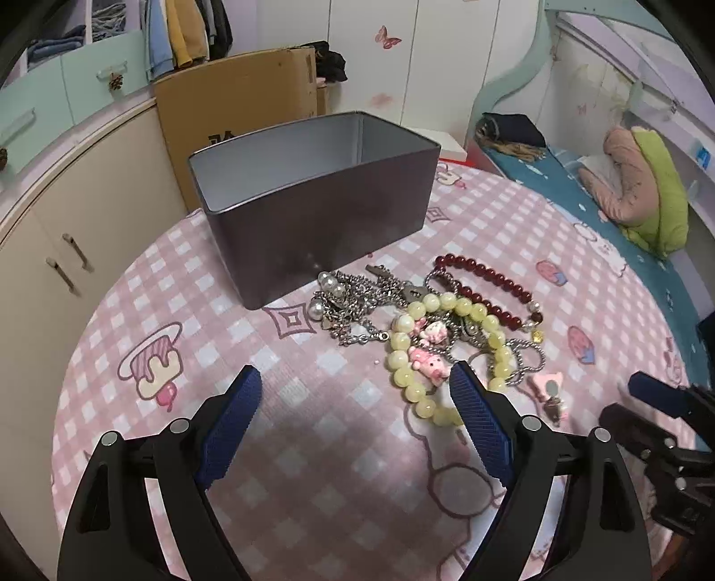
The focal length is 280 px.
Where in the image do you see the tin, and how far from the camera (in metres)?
[322, 232], 0.143 metres

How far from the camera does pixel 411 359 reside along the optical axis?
0.137m

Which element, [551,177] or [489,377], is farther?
[551,177]

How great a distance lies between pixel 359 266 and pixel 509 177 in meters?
1.097

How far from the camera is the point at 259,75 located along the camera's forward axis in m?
0.492

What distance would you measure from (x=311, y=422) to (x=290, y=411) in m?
0.012

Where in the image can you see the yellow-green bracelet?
(405, 344)

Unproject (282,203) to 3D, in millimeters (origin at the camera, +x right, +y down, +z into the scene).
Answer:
(-31, -42, 115)

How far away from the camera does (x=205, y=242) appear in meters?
0.188

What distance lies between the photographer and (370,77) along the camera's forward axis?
1029 mm

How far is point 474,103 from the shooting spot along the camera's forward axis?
1080 mm

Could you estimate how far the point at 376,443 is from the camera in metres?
0.112

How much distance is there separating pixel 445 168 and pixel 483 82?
52.22 inches

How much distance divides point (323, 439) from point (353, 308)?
0.072 metres

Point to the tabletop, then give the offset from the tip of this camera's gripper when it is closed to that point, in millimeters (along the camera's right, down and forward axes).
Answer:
(313, 447), offset (-17, 32, -21)

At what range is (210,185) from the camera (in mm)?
165

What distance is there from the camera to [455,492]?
0.316 feet

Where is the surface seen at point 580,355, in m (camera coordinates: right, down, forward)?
(0.155, 0.040, 0.137)

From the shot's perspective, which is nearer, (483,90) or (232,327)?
(232,327)

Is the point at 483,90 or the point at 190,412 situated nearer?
the point at 190,412
